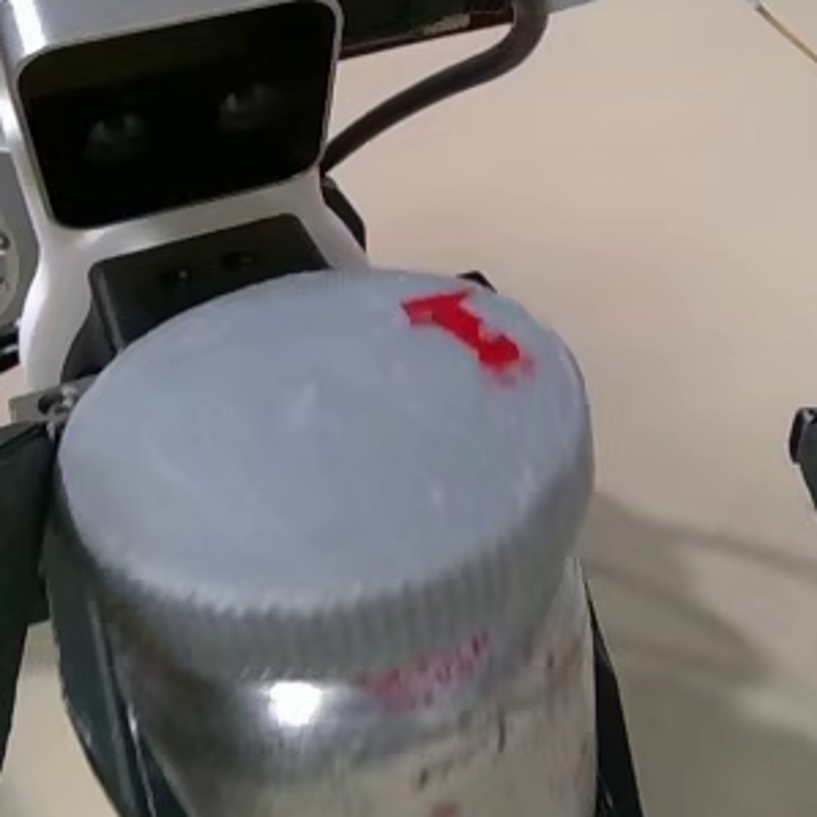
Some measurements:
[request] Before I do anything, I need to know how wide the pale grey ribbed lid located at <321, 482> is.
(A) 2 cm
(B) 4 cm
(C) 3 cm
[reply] B
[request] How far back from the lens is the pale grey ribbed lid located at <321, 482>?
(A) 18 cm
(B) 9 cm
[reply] B
